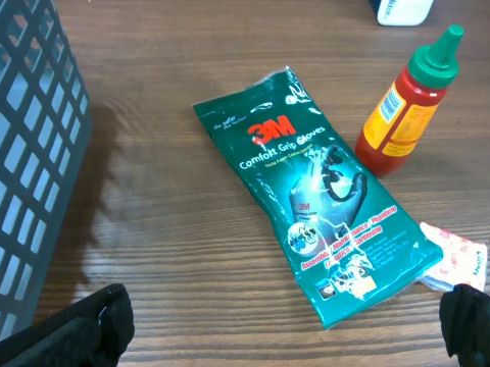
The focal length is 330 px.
The left/right gap between the gripper fingers and the packet at (359, 253) measures 6.5 cm to the right.
Moving straight along its axis, the tool tip reaches the level of the packet at (359, 253) after 18.5 cm.
